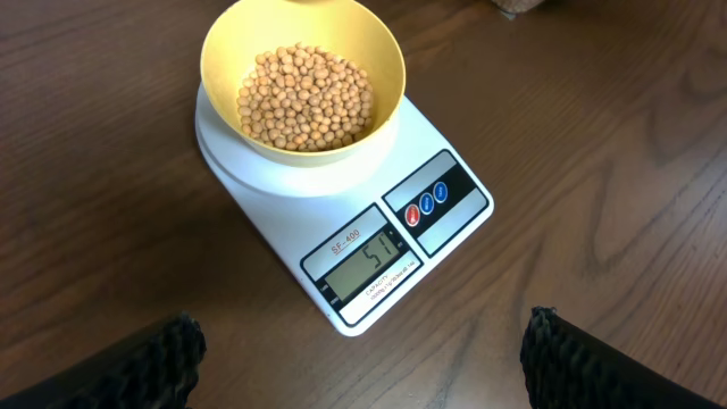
[request] How far into the scene is pixel <46, 67>, counting from the camera? (Unit: cm)
[reply] 28.3 cm
[request] Order the pale yellow-green bowl at <230, 49> and pixel <199, 152> by distance to the camera: which is closest?
[reply] the pale yellow-green bowl at <230, 49>
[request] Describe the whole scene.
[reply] A white digital kitchen scale rests at an angle on a dark brown wood-grain surface, holding a yellow bowl with small round tan pieces in it. Two black gripper fingers reach in from the lower left and lower right corners. Part of another object is just visible at the top edge.
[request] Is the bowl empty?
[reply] No, it has small round tan pieces in it.
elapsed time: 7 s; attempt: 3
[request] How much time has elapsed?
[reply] 7 s
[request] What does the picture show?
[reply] A yellow bowl of small, round, tan beads or beans sits on a white digital scale on a brown wooden surface.
[request] Where along the depth axis is the display at <366, 264>, counting from the camera? (Unit: cm)
[reply] 25.0 cm
